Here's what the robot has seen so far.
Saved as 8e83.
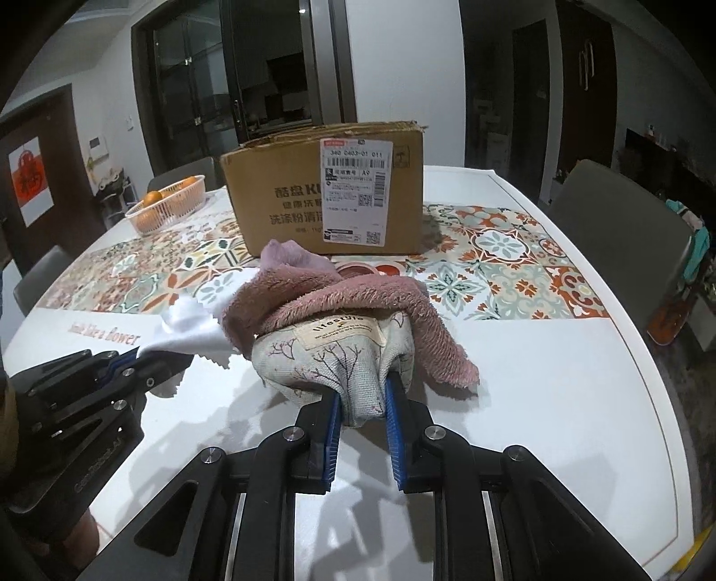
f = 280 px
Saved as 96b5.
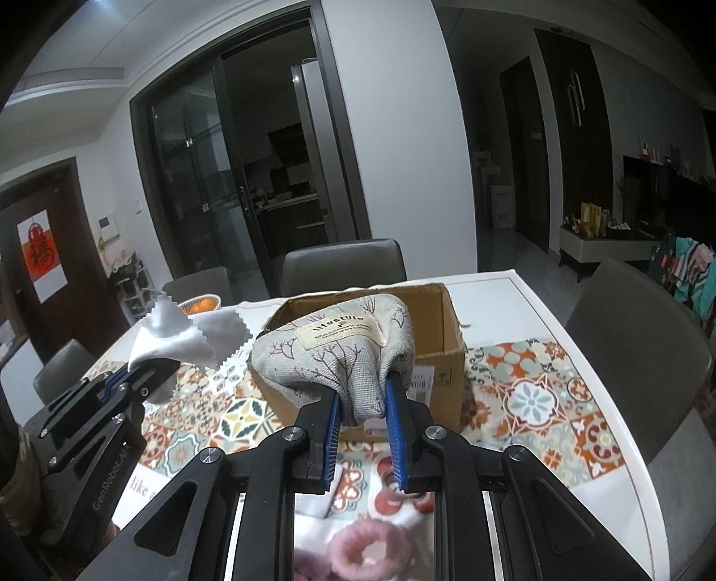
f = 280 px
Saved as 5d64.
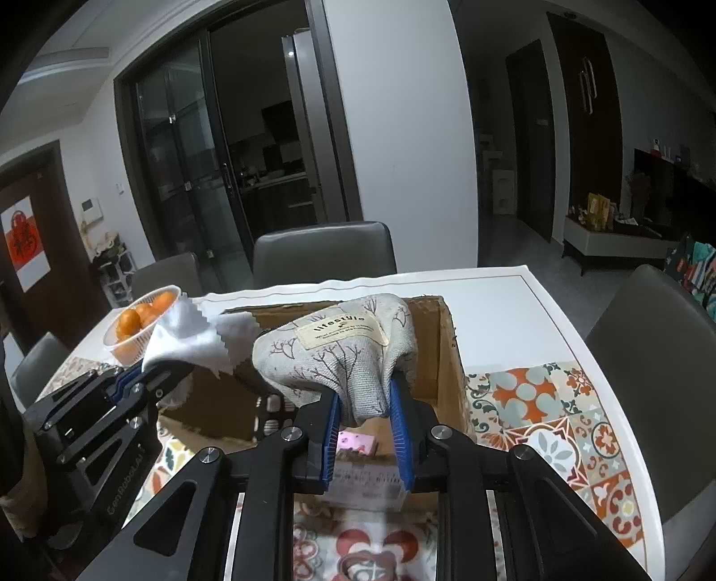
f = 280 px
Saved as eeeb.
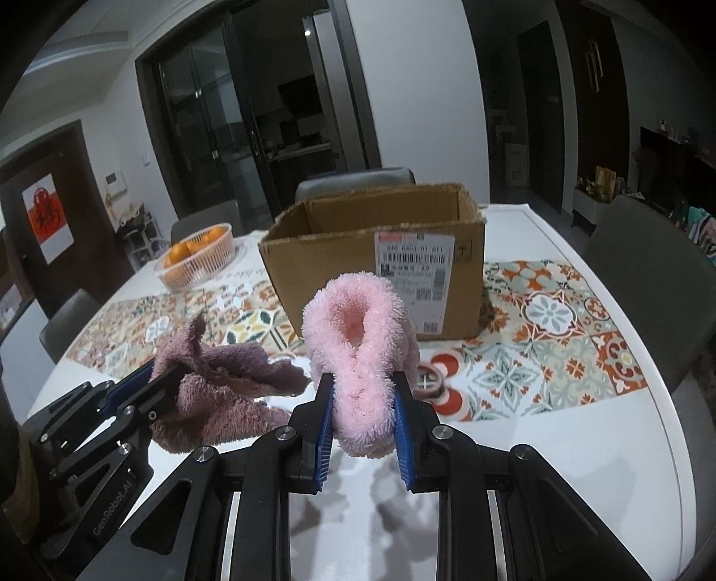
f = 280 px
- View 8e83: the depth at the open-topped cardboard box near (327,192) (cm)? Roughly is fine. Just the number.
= 28
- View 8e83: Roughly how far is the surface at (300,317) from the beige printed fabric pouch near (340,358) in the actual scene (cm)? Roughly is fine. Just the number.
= 3
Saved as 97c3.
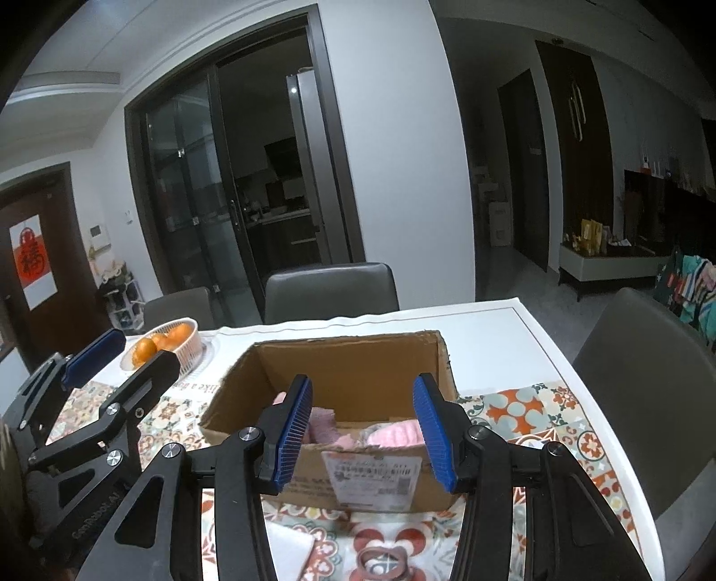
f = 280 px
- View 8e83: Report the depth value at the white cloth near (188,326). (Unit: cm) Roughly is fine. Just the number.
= 13
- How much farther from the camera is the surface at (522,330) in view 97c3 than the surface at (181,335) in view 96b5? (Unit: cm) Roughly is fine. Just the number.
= 36
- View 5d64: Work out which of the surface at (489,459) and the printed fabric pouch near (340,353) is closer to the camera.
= surface at (489,459)
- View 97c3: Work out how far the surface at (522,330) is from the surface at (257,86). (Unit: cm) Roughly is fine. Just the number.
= 362
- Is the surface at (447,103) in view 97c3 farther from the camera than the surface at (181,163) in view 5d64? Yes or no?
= No
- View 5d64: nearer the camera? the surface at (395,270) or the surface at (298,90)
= surface at (395,270)
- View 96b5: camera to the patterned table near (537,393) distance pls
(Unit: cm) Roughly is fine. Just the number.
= 33
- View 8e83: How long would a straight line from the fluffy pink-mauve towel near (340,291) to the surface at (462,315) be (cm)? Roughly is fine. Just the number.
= 15
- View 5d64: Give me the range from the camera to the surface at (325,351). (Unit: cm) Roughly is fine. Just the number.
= 11
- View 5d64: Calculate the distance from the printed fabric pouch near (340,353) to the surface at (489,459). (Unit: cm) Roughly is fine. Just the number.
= 7
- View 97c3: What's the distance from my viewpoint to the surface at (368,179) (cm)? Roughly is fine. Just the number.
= 125
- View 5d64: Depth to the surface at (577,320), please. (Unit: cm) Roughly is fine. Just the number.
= 133
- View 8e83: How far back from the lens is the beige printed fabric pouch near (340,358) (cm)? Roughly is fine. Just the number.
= 12
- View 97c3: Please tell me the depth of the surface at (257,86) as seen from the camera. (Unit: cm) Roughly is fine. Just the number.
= 232
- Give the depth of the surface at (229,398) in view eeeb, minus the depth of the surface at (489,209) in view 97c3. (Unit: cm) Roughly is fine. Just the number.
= -286
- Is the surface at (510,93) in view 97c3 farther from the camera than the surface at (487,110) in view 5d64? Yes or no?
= No
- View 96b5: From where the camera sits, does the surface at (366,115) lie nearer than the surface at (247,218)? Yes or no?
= Yes
